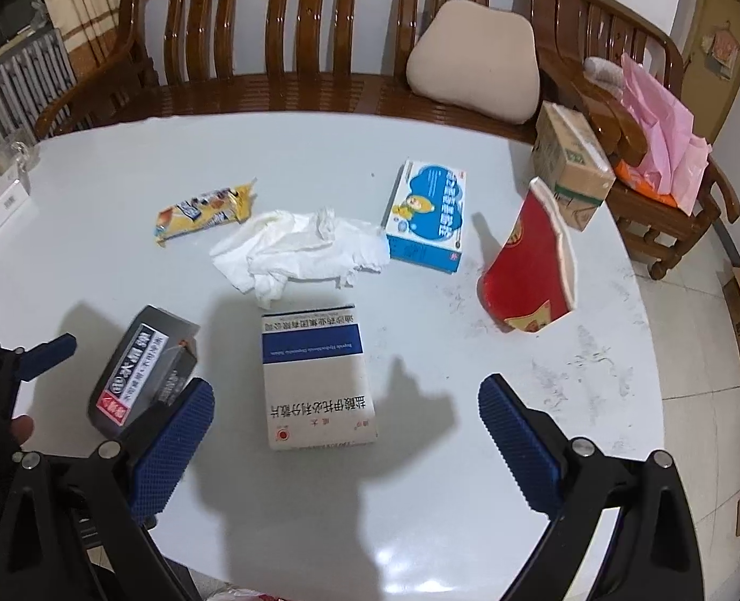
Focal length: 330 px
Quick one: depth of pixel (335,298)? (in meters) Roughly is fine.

0.24 m

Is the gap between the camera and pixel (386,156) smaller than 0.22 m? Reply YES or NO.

NO

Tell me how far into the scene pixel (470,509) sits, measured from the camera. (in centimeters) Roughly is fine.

16 cm

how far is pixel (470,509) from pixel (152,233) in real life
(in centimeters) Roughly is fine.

34 cm

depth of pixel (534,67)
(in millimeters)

702 mm

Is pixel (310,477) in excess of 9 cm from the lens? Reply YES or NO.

YES

